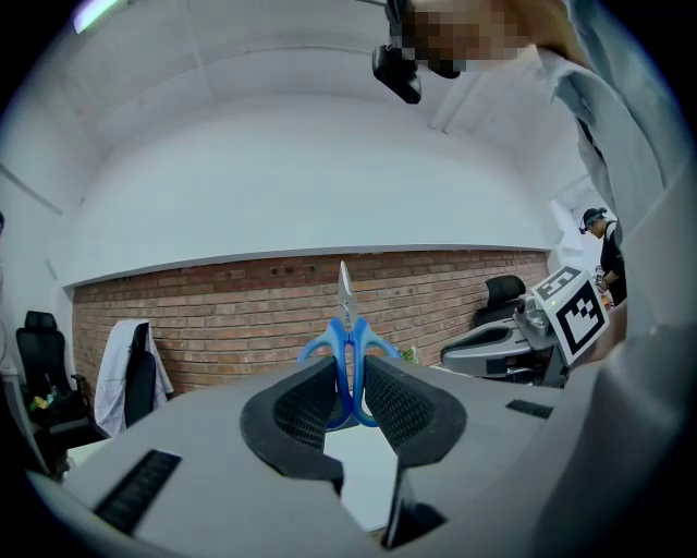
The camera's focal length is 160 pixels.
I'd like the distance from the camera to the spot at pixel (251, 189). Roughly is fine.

The spot at pixel (251, 189) has a depth from the camera of 77 cm.

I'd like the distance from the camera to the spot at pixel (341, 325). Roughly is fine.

The spot at pixel (341, 325) has a depth from the camera of 13 cm.

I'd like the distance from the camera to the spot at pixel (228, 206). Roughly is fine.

The spot at pixel (228, 206) has a depth from the camera of 72 cm.

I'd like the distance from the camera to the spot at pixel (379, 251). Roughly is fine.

The spot at pixel (379, 251) has a depth from the camera of 90 cm.

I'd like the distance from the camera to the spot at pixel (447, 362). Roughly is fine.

The spot at pixel (447, 362) has a depth from the camera of 17 cm.

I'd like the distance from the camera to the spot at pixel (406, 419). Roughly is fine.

The spot at pixel (406, 419) has a depth from the camera of 6 cm.

